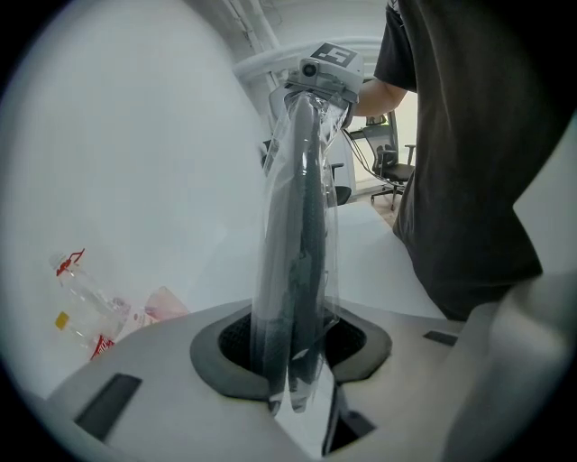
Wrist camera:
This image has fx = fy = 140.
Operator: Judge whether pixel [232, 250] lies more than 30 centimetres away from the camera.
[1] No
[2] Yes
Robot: 2
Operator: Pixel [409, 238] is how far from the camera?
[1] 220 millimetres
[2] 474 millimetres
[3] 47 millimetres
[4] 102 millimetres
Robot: 1
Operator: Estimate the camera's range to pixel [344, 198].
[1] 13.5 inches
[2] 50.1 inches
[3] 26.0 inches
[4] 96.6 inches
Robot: 2
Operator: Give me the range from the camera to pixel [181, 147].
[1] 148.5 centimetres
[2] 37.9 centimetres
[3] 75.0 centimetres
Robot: 2
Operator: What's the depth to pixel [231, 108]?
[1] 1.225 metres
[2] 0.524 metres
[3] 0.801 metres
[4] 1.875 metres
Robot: 3
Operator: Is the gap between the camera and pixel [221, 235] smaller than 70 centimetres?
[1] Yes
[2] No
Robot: 1
